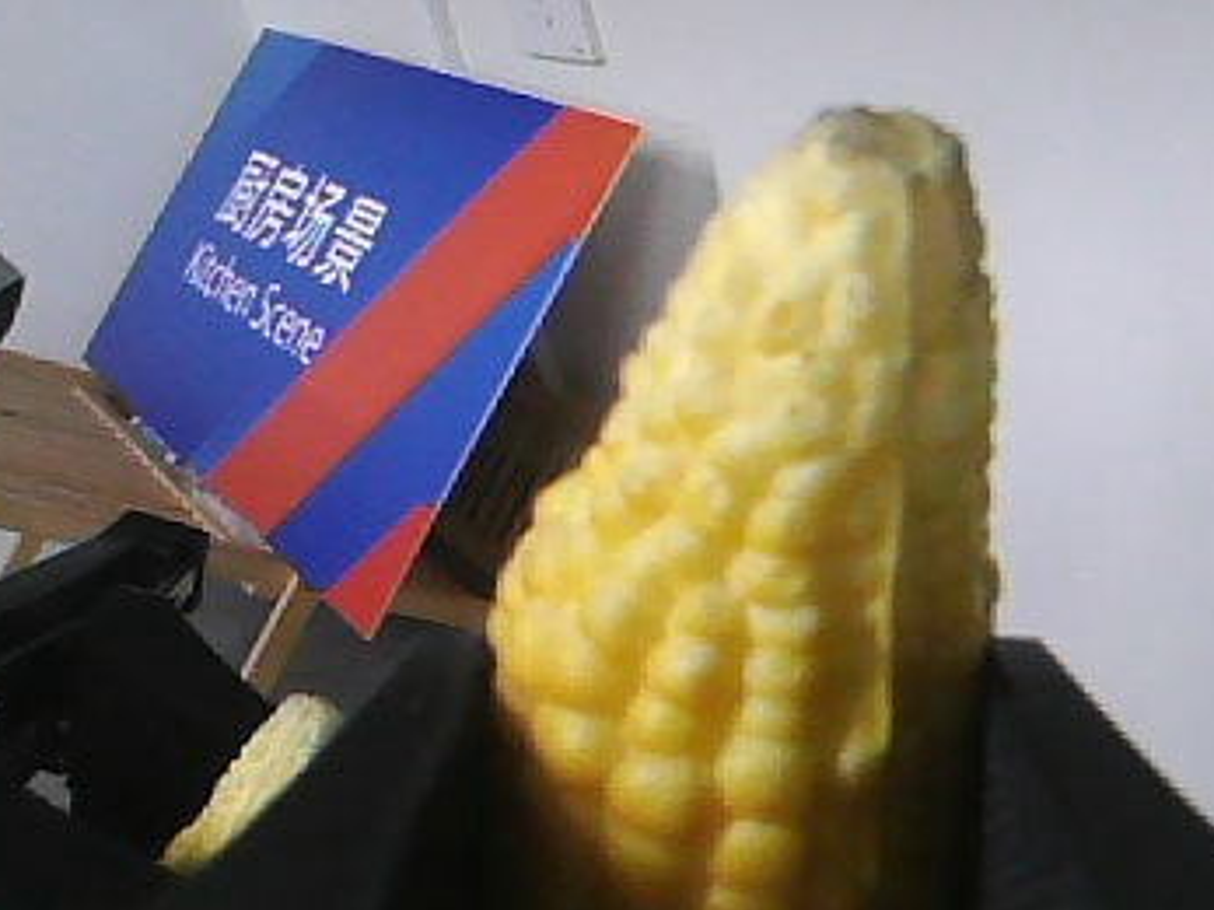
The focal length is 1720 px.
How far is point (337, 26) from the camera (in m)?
1.24
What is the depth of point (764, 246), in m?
0.10
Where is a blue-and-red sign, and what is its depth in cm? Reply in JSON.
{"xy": [327, 313], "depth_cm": 105.2}
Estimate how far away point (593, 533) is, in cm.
10.6
